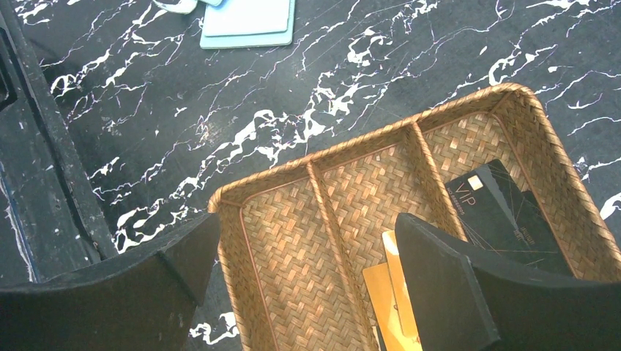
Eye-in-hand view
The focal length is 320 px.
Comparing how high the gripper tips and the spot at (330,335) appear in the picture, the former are higher.
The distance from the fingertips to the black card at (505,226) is 7.7 inches.
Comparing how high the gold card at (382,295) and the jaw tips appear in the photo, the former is lower.
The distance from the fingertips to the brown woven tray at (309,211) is 5.7 inches.
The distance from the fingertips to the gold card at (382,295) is 6.2 inches.
